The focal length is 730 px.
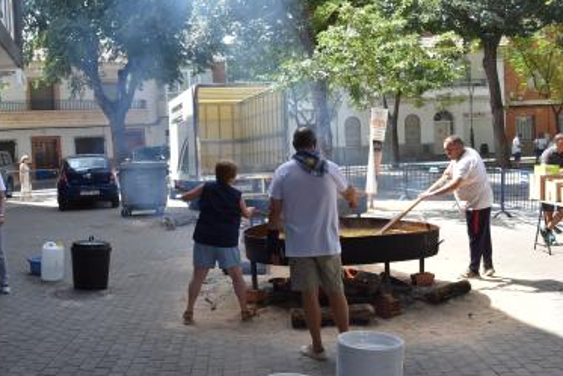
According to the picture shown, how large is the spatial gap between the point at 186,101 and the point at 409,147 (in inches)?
1492

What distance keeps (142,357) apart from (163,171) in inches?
527

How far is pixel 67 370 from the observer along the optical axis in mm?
5855

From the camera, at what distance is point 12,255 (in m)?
12.3

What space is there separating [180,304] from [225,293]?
23.4 inches

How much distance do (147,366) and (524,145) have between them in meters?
50.8

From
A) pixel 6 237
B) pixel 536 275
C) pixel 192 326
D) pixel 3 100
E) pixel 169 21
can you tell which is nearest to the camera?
pixel 192 326

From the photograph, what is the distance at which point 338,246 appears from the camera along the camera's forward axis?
597 cm

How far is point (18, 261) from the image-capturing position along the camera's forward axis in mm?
11663

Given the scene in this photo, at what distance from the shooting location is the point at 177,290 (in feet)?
30.4

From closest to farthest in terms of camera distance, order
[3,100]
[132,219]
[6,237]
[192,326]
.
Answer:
1. [192,326]
2. [6,237]
3. [132,219]
4. [3,100]

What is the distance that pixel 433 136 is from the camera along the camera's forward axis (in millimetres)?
54905

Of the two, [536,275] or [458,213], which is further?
[458,213]

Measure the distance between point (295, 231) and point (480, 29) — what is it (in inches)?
973

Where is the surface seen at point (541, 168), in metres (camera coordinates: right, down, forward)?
(4.02, -0.30, 11.77)

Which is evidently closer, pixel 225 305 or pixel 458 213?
pixel 225 305

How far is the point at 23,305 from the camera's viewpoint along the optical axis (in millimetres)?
8293

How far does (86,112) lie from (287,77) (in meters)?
36.8

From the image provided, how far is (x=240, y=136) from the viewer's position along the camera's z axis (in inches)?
718

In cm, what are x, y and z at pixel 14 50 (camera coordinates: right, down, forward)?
(-679, -350, 1820)

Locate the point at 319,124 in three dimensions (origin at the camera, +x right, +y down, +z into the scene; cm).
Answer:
(98, -167, 1950)

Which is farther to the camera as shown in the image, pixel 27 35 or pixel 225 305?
pixel 27 35

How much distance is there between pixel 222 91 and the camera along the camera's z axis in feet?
58.8
